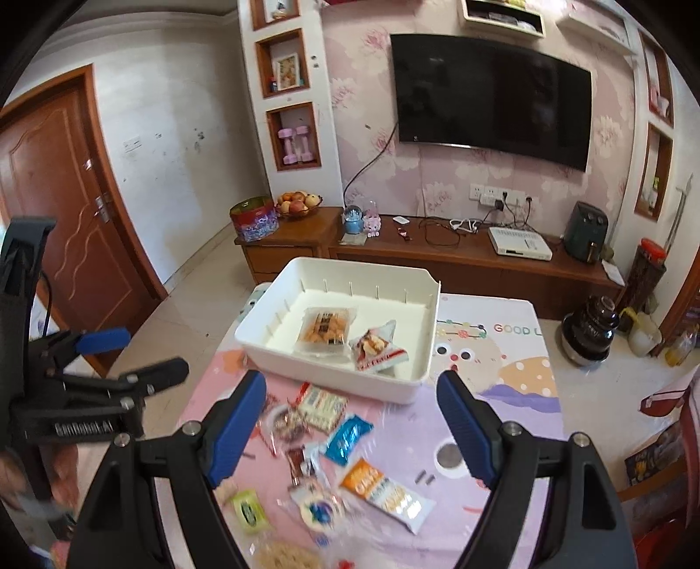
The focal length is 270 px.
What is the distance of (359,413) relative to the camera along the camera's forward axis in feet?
1.259

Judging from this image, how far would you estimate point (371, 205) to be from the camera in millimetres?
1400

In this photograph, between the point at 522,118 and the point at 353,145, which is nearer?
the point at 522,118

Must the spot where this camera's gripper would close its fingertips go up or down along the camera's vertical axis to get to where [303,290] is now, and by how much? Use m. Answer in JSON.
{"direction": "up", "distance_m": 0.061}

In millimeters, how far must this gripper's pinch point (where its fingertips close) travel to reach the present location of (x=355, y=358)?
316

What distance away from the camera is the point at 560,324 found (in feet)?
3.985

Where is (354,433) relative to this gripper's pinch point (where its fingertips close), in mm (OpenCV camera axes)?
(4, 145, 211)

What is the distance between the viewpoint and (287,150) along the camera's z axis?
136.1 centimetres

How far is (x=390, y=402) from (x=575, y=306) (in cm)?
141.3

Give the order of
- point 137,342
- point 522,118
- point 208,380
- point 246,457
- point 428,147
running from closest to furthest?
point 246,457 < point 208,380 < point 522,118 < point 428,147 < point 137,342

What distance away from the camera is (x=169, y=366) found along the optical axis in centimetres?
13.4

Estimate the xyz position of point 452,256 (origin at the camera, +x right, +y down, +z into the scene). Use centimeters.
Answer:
(47.7, -21.1, 118.4)

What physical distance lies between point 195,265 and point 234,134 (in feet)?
4.801

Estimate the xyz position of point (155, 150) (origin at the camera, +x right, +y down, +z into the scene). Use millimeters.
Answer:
(-1552, -1200, 1444)

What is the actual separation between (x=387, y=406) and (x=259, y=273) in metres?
1.234

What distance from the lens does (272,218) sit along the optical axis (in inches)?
49.62

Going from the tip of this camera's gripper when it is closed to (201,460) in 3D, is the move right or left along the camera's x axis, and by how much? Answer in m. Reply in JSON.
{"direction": "left", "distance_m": 0.046}

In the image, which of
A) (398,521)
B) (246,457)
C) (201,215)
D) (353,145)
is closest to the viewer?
(398,521)

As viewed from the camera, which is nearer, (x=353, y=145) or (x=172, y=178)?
(x=353, y=145)

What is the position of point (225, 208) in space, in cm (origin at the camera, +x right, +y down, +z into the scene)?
(-129.5, -96.4, 243.2)

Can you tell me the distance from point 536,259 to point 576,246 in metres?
0.320

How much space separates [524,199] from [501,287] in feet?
1.814

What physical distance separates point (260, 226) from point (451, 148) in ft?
3.503

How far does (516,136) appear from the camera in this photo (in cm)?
95.8

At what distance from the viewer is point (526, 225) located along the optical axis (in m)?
1.287

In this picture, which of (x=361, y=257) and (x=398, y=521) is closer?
(x=398, y=521)

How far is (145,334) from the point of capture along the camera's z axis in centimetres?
154.7
